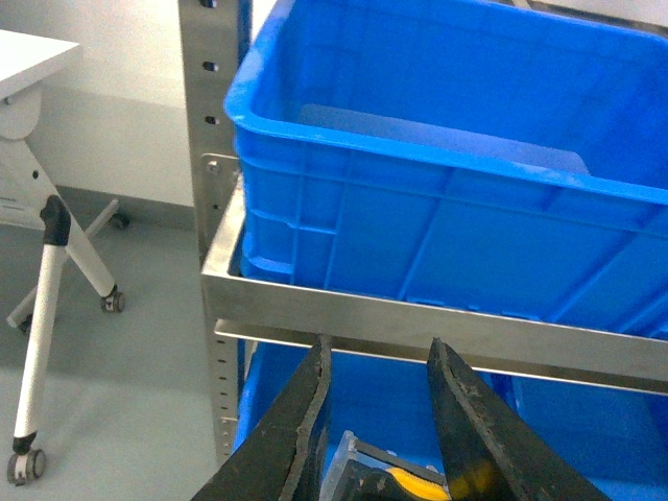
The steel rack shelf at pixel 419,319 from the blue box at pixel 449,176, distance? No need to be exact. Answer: 15cm
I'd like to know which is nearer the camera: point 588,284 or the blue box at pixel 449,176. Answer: the blue box at pixel 449,176
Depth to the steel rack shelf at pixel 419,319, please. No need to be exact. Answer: 36cm
